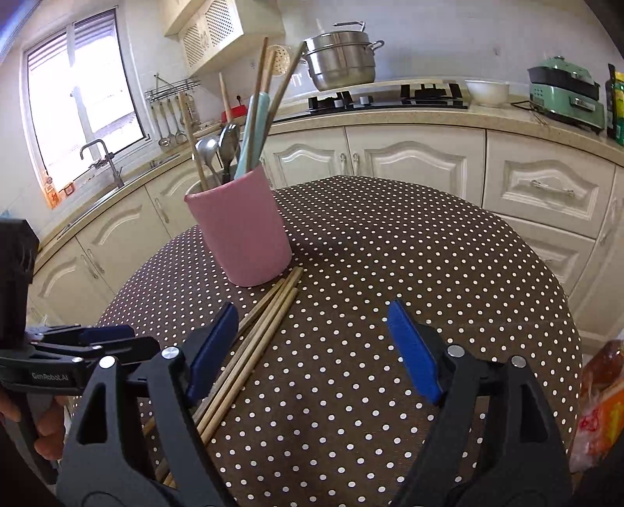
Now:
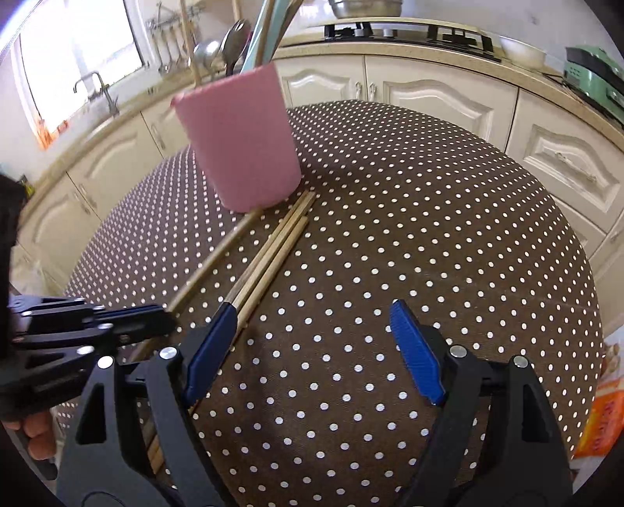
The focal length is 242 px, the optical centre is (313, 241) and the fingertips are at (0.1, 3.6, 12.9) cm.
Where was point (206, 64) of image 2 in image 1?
[207, 161]
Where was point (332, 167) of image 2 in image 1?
[316, 244]
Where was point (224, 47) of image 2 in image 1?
[221, 146]
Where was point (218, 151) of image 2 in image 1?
[224, 237]
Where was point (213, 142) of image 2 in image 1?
[220, 231]
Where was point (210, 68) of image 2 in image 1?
[211, 165]
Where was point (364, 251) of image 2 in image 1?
[342, 310]
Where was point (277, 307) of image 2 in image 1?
[276, 356]
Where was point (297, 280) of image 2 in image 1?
[291, 336]
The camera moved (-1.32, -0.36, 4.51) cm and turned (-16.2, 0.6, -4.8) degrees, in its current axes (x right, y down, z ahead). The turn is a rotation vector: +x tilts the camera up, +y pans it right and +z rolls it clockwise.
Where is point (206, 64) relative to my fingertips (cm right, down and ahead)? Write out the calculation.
In image 1: (207, 161)
Lens distortion: too large to triangulate
Depth ~ 15.2 cm
Right of the camera ~ -9.2 cm
Down from the camera ~ -15.4 cm
Offset = (right, down, depth) - fingertips = (-9.2, -15.4, 15.2) - (0.1, 3.6, 12.9) = (-9.3, -19.0, 2.3) cm
Between the fingers? no
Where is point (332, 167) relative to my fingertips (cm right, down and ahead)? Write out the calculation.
In image 1: (316, 244)
Lens distortion: small
With the camera's turn undone = (316, 244) rotated by (16.2, -0.6, 4.8) degrees = (316, 174)
Shift in x = 316 - 332 = -16 px
Pixels from centre = 316 - 313 = 3 px
Depth = (focal length * move right - pixels from centre * move ahead) / shift = (242 * (-1.32) - 3 * 4.51) / (-16) = (-319.44 - 13.53) / (-16) = -332.97 / (-16) = 20.8 cm
Right of the camera ~ 1.7 cm
Down from the camera ~ -6.6 cm
Offset = (right, down, depth) - fingertips = (1.7, -6.6, 20.8) - (0.1, 3.6, 12.9) = (1.6, -10.2, 7.9) cm
Between the fingers? no
